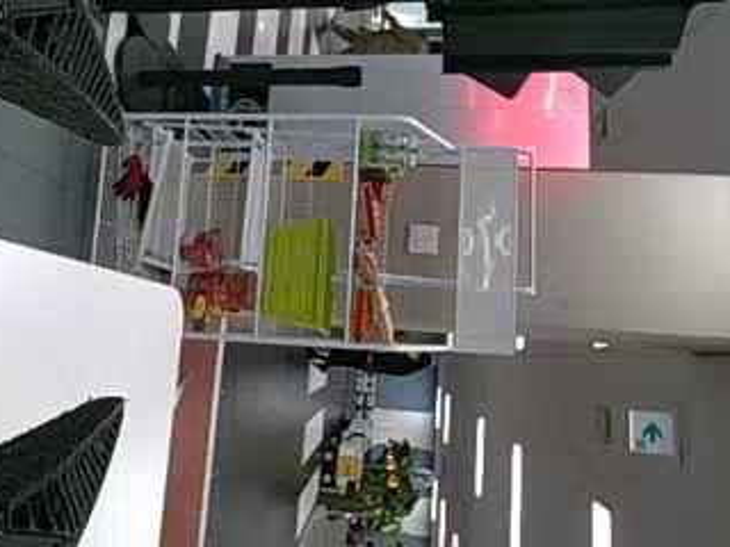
[request] Is point (441, 397) more in the foreground than the white rack @ (487, 308)?
[reply] no
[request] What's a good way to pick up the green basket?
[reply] Grip it firmly by its rim and keep it level as you slide it off the shelf.
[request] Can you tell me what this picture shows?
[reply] It is a sideways view of an indoor space with a white wire shelf holding packaged goods and a bright green basket, with a plant and ceiling lights in the background.
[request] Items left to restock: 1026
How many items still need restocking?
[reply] There are 1026 items left to restock.
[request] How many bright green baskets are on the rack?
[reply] There is one bright green basket.
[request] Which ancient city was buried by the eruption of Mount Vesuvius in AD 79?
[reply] Pompeii
